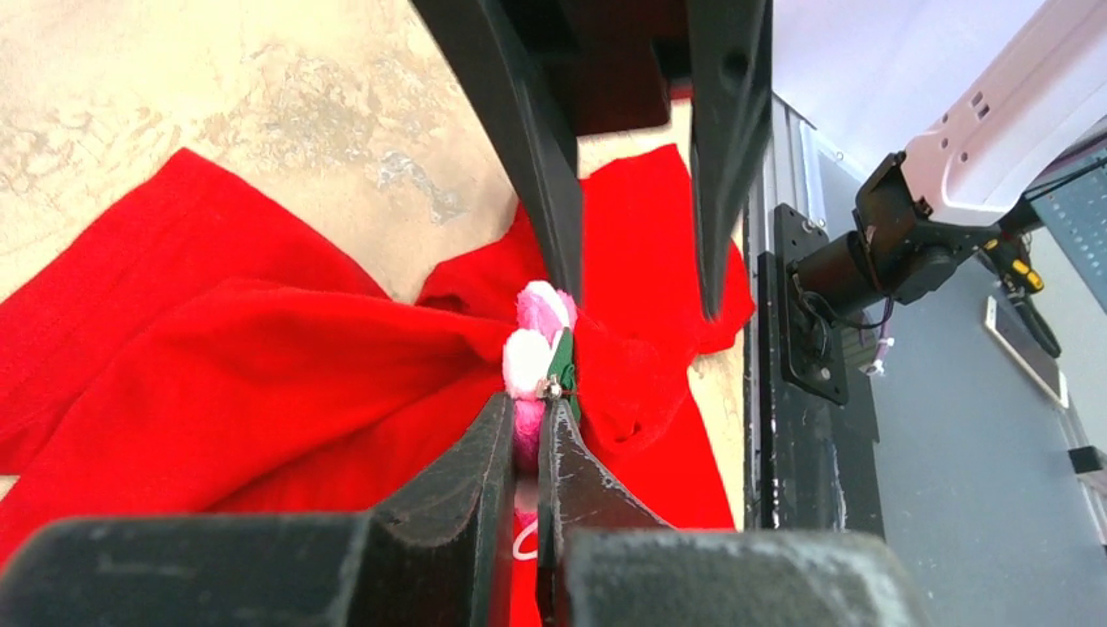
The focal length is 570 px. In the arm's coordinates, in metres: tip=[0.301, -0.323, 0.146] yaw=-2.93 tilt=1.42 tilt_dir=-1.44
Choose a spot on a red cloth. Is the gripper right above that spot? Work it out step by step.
Red cloth: at (225, 379)
Going straight down, the gripper lands at: (532, 408)
Error right in the picture ≈ -0.078 m
Error up in the picture ≈ 0.036 m
Picture right, in the arm's axes = (cos(yaw), sin(yaw)) = (cos(-2.93), sin(-2.93)) = (-0.978, -0.210)
Picture up, in the arm's axes = (-sin(yaw), cos(yaw)) = (0.210, -0.978)
Move = error right × picture right + error up × picture up = -0.078 × (-0.978, -0.210) + 0.036 × (0.210, -0.978) = (0.084, -0.019) m
New position = tip + move = (0.301, -0.323) + (0.084, -0.019) = (0.385, -0.342) m
Distance to move = √(0.084² + (-0.019)²) = 0.086 m
Lined up (within 0.02 m)? 0.086 ≥ 0.02, so no
